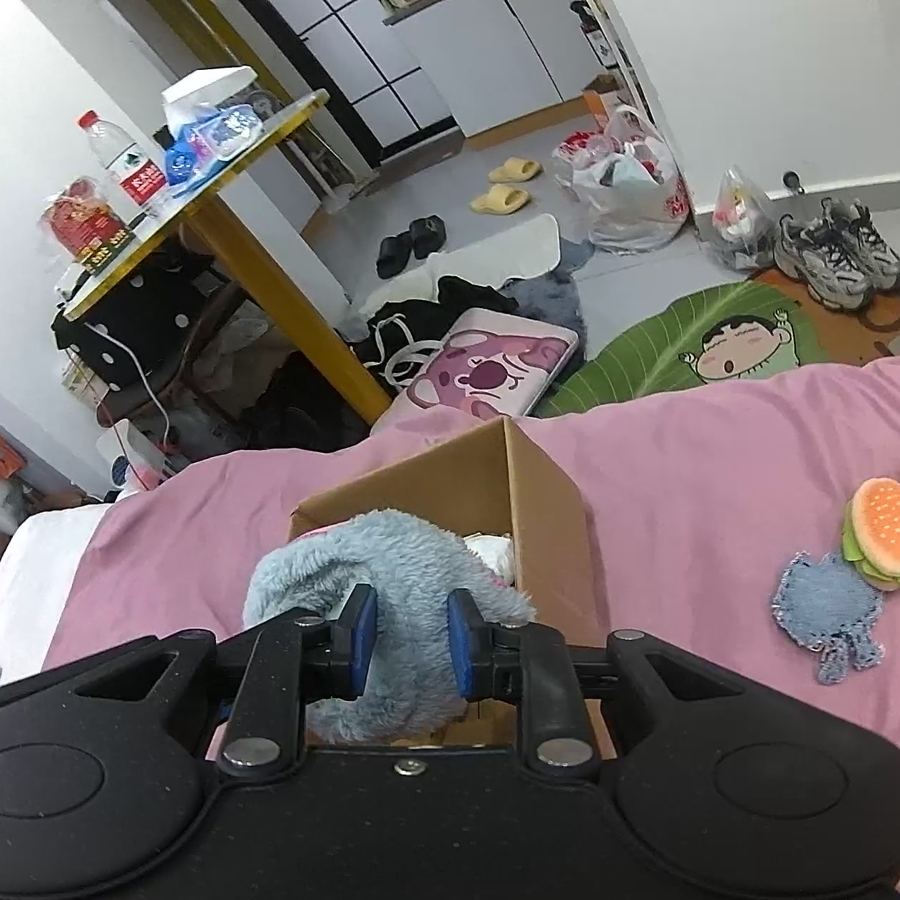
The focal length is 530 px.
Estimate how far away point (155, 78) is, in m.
1.06
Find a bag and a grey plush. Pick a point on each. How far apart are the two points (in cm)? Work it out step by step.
Bag: pixel (634, 197), depth ≈ 96.1 cm
Grey plush: pixel (412, 561), depth ≈ 13.6 cm
Difference across the image ≈ 77.9 cm
Depth difference = 96.1 - 13.6 = 82.5 cm
Distance = sqrt(difference across the image^2 + depth difference^2) = sqrt(77.9^2 + 82.5^2) = 113.5 cm
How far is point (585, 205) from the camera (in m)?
1.08
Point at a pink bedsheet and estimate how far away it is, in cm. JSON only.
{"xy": [705, 487], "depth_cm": 27.1}
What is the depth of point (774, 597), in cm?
21.7
